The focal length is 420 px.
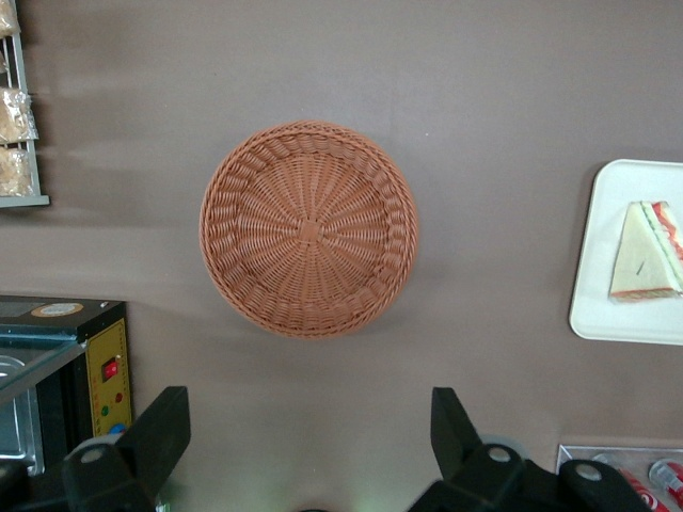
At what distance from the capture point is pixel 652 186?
22.94 inches

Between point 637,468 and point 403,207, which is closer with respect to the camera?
point 403,207

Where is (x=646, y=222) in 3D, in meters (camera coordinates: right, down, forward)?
(0.431, -0.056, 0.587)

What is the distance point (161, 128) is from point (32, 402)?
0.40 m

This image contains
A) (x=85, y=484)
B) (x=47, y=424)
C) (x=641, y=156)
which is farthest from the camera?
(x=641, y=156)

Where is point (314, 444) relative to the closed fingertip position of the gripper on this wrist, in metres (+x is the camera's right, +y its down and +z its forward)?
(-0.037, 0.248, 0.514)

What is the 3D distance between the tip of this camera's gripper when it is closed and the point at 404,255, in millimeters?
413

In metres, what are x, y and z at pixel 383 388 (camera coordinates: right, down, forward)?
(0.062, 0.202, 0.655)

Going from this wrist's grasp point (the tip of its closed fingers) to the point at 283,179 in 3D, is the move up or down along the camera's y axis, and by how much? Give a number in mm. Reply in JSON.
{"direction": "up", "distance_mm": 167}

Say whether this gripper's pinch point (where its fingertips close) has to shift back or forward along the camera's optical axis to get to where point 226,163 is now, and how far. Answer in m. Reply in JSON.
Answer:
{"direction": "forward", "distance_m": 0.373}

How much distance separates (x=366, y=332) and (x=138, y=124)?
448 millimetres

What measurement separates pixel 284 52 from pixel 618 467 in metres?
0.82

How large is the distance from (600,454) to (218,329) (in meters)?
0.65

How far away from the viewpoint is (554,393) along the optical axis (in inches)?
25.65

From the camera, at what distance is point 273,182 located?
58.3 centimetres

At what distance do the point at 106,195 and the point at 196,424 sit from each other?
15.15 inches

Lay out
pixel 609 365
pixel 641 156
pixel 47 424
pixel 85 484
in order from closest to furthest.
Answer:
1. pixel 85 484
2. pixel 47 424
3. pixel 641 156
4. pixel 609 365

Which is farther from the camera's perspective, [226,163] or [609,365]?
[609,365]

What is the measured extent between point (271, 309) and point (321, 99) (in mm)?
304

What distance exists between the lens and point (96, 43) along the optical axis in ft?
1.84

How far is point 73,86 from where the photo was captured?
57.3 centimetres

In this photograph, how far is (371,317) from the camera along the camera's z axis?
57.4 cm

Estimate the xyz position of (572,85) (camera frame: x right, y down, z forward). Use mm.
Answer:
(311, -240, 561)

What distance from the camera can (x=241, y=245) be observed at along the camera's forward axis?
0.60 metres

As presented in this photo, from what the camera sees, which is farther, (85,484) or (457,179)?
(457,179)

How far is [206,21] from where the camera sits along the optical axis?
1.817ft

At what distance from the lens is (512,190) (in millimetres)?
591
